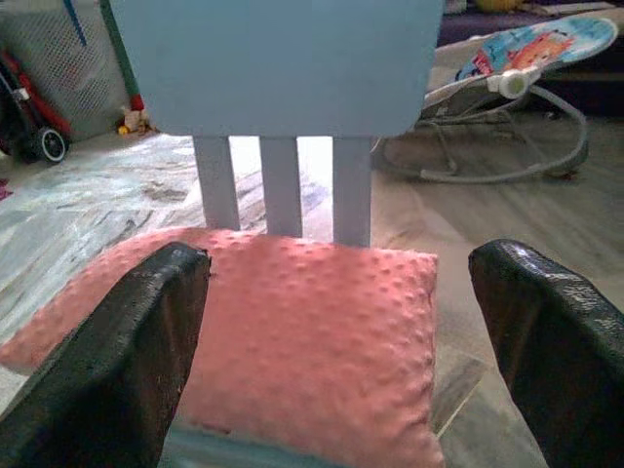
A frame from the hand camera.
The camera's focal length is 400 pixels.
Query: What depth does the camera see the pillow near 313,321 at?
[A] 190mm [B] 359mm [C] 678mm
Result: [B] 359mm
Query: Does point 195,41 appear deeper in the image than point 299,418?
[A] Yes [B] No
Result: [A] Yes
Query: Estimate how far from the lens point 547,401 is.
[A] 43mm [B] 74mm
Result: [B] 74mm
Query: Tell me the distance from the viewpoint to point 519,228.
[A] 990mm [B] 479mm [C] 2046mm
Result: [A] 990mm
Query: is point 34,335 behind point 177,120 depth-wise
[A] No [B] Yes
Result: [A] No
